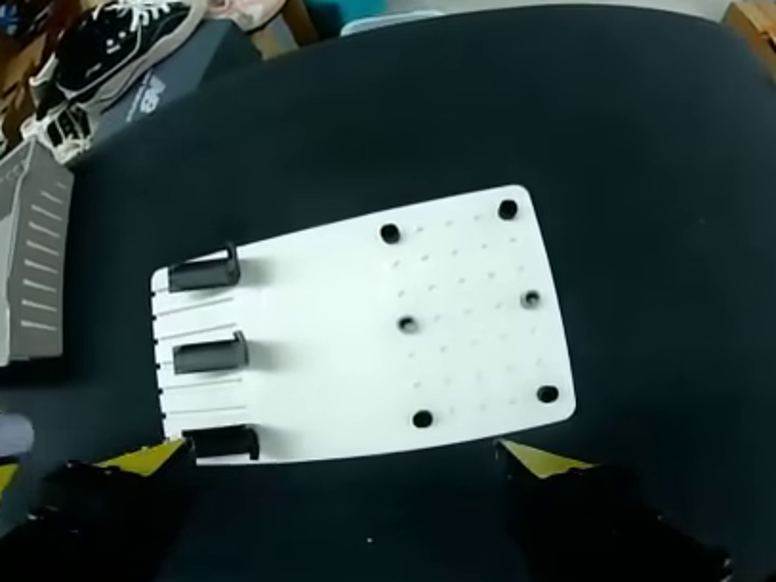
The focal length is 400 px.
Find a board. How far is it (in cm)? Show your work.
Position in the image: (378, 325)
Endpoints: (333, 223), (379, 453)
Span in pixels = √((379 − 333)² + (453 − 223)²) = 235 px
True span ≈ 15.9 cm
Depth = focal length × true span ÷ span in pixels = 400 × 15.9 ÷ 235 = 27.1 cm
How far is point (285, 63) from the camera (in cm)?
32.8
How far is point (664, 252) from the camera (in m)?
0.222
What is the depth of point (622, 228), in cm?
23.3
